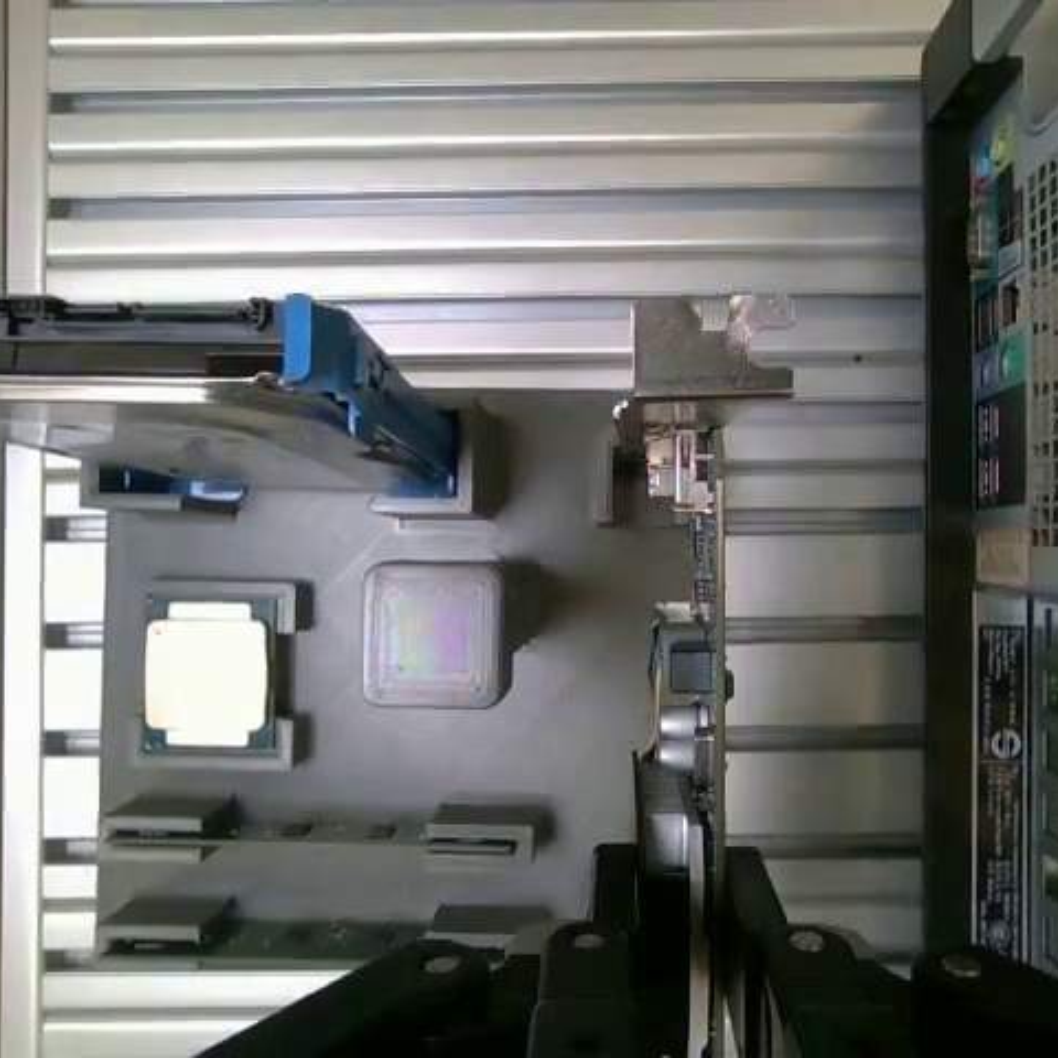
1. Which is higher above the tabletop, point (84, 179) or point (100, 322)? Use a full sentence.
Of point (84, 179) and point (100, 322), point (100, 322) is higher.
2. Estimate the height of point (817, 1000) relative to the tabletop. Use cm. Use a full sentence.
Measured up from the tabletop, point (817, 1000) is at 23.2 centimetres.
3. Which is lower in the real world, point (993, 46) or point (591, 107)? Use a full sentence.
The one that's lower is point (591, 107).
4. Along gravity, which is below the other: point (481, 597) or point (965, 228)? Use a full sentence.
The one that's lower is point (965, 228).
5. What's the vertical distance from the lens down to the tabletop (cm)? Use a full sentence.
The lens's height over the tabletop is 31.9 centimetres.
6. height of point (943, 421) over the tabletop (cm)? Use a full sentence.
Point (943, 421) is 2.1 centimetres above the tabletop.
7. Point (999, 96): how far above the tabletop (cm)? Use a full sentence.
Relative to the tabletop, the height of point (999, 96) is 4.5 centimetres.
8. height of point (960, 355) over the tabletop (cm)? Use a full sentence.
Relative to the tabletop, the height of point (960, 355) is 2.2 centimetres.
